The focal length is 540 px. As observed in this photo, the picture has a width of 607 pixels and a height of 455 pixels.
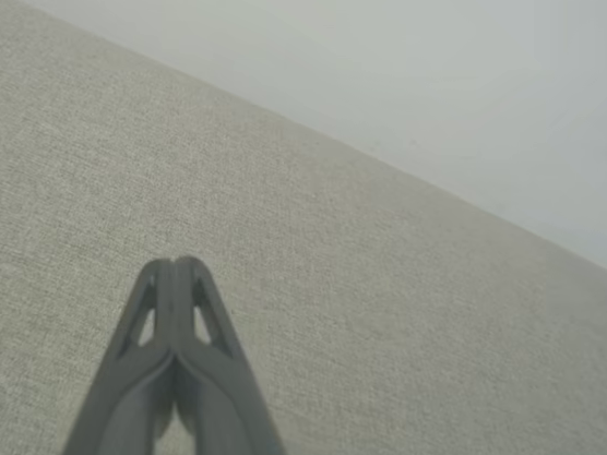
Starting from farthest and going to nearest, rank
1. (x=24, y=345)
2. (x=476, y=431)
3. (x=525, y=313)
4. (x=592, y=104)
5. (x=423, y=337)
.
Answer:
1. (x=592, y=104)
2. (x=525, y=313)
3. (x=423, y=337)
4. (x=476, y=431)
5. (x=24, y=345)

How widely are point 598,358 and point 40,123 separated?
0.39 metres

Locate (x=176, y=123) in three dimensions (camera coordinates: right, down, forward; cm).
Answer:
(-8.6, -7.1, 35.9)

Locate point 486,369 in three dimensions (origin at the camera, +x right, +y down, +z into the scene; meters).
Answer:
(0.099, 0.079, 0.321)

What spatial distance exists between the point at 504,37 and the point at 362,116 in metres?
0.17

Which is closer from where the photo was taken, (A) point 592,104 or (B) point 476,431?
(B) point 476,431

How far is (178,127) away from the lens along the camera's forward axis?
35.5cm

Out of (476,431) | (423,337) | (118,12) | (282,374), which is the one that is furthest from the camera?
(118,12)

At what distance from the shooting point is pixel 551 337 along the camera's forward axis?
387 mm

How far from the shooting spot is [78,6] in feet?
1.93

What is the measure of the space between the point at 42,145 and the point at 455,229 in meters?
0.32

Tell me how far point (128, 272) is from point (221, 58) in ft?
1.51

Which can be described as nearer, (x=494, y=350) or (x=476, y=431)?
(x=476, y=431)

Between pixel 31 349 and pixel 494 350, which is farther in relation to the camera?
pixel 494 350

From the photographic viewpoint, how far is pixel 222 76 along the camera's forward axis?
25.58 inches

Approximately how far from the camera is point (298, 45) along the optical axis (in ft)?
2.09

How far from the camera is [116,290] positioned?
224 mm

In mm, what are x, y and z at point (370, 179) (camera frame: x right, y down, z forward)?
(51, -38, 448)

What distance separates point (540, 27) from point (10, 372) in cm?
65.3

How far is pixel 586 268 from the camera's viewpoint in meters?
0.53

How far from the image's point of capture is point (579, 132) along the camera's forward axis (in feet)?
2.39

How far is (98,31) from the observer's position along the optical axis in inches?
23.88

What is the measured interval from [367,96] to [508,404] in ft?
1.48
